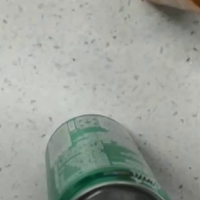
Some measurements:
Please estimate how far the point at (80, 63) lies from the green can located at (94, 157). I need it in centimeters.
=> Approx. 8 cm
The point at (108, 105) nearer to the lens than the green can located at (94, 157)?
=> No
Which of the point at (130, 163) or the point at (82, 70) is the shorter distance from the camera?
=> The point at (130, 163)
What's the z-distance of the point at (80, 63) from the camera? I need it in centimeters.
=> Approx. 29 cm
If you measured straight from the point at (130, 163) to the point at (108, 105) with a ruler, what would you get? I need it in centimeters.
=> Approx. 9 cm
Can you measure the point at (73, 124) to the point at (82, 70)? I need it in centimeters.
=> Approx. 4 cm
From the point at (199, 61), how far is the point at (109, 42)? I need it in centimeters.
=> Approx. 6 cm
